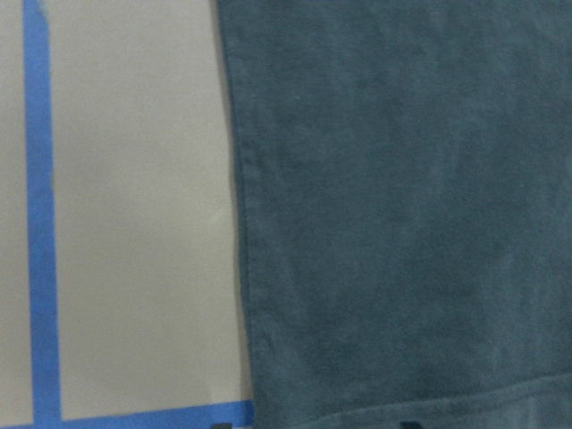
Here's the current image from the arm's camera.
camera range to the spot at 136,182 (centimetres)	16.1
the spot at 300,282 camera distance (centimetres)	16.4
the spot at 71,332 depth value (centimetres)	15.4
